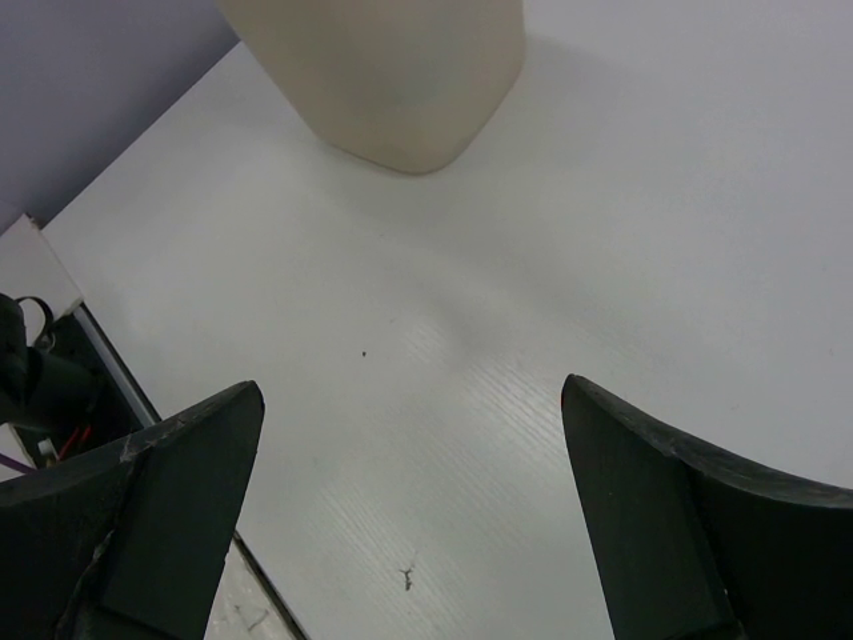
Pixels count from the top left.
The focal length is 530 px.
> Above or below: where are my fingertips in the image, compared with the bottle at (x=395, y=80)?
Below
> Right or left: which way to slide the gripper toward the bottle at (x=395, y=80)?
Left
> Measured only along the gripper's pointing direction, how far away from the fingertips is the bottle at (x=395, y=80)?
About 273 millimetres
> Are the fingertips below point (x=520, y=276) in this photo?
Yes
